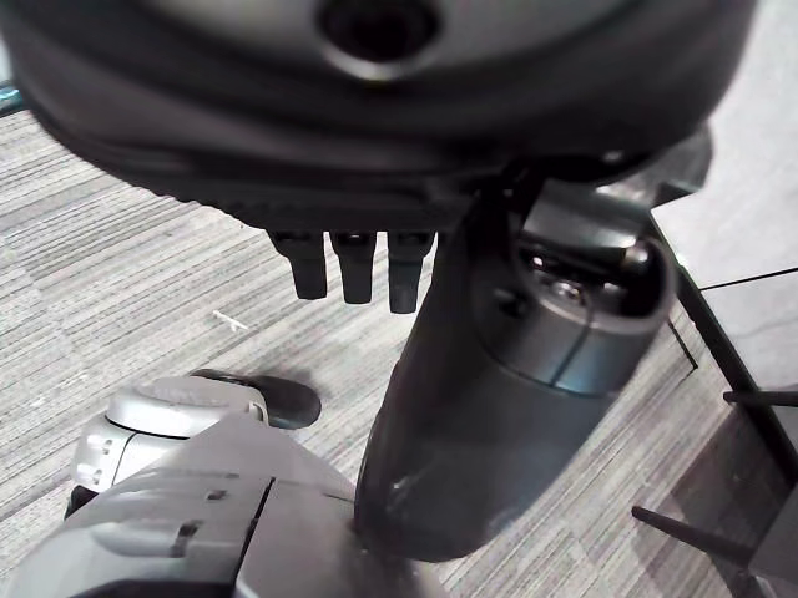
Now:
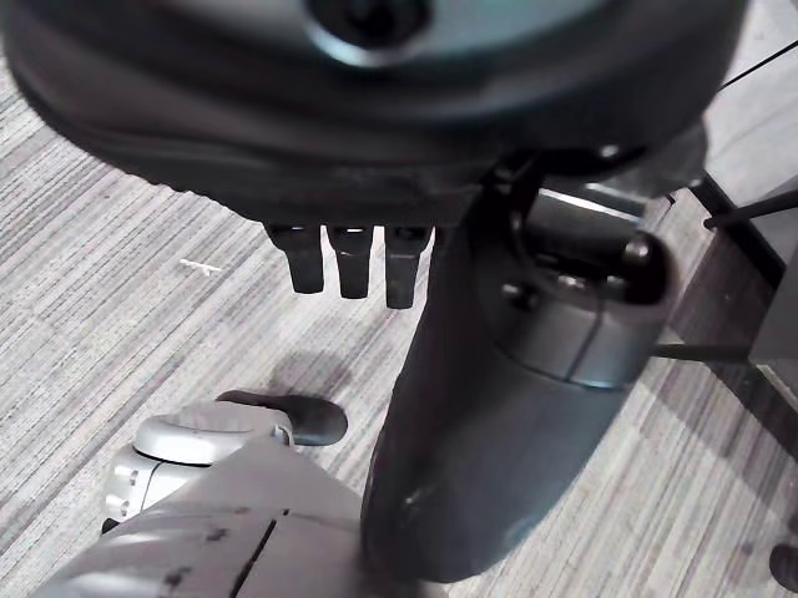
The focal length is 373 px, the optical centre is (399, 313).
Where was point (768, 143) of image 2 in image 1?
hidden
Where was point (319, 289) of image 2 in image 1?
on the gripper
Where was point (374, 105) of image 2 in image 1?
on the gripper
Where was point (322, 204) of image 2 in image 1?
on the gripper
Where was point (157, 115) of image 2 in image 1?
on the gripper
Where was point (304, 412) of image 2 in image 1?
on the gripper
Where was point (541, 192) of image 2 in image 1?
on the gripper
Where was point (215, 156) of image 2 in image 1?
on the gripper
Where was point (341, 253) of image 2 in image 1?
on the gripper
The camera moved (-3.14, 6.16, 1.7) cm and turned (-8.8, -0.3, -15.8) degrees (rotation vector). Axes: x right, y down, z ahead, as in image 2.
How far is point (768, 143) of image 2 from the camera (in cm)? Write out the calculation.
Match in image 1: hidden, so can't triangulate
Depth ≈ 48.5 cm
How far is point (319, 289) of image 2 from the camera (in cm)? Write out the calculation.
Match in image 1: it moves with the camera, so can't triangulate
Depth ≈ 5.9 cm
